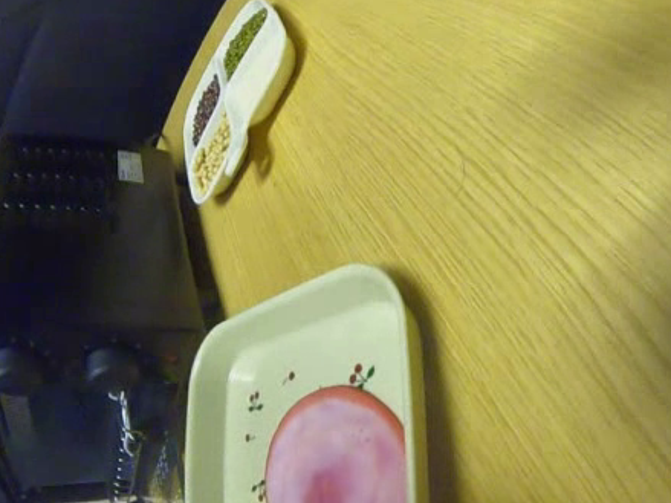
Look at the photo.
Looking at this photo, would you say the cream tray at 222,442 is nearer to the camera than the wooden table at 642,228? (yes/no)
No
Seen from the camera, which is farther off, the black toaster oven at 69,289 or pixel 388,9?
I'd go with the black toaster oven at 69,289.
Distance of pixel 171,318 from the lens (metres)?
Pixel 171,318 sits about 0.297 metres away.
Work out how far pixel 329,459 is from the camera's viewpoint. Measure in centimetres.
The depth is 18.0 centimetres.
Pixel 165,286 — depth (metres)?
I'd say 0.313 metres.
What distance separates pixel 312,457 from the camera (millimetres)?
Looks like 189 millimetres.
